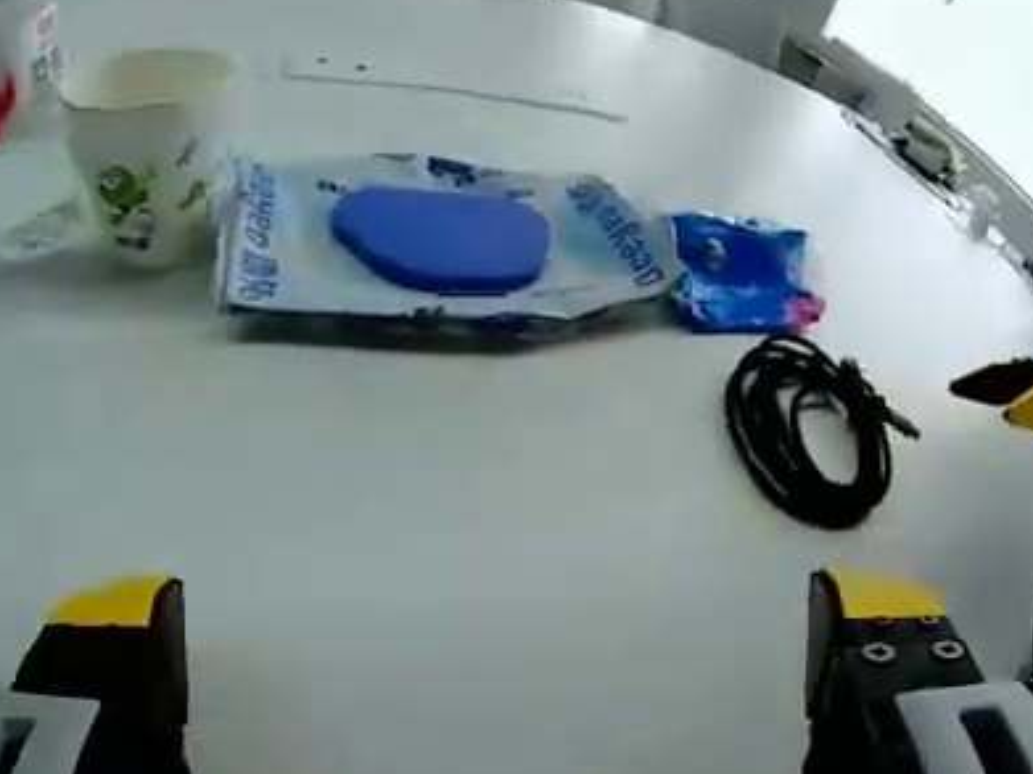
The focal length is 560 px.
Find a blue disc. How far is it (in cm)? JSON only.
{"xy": [424, 239], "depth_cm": 24.7}
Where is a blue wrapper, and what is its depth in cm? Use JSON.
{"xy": [741, 283], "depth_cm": 31.8}
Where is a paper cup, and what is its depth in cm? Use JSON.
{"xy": [149, 112], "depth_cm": 15.1}
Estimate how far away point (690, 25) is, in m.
1.250
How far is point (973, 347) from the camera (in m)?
0.433
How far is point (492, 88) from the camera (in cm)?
43.5
